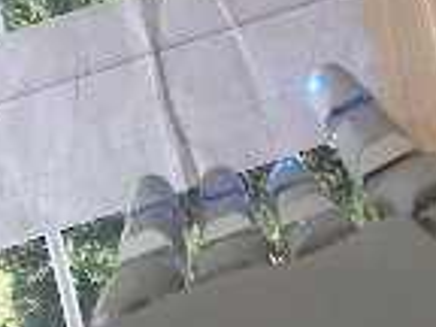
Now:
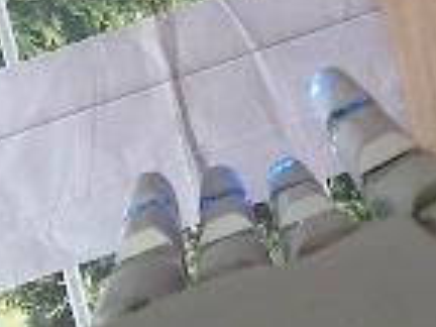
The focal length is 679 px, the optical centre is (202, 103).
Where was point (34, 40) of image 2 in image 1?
[20, 13]
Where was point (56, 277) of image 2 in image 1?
[39, 241]
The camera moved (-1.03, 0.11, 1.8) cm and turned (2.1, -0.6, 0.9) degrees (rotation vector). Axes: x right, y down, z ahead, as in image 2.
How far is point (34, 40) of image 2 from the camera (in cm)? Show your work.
In image 1: (20, 13)
Lens distortion: small, but non-square pixels can throw off triangulation
Depth by eye ≈ 52.0 cm
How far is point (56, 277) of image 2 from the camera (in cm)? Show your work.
In image 1: (39, 241)
Lens distortion: small, but non-square pixels can throw off triangulation
Depth by eye ≈ 50.6 cm
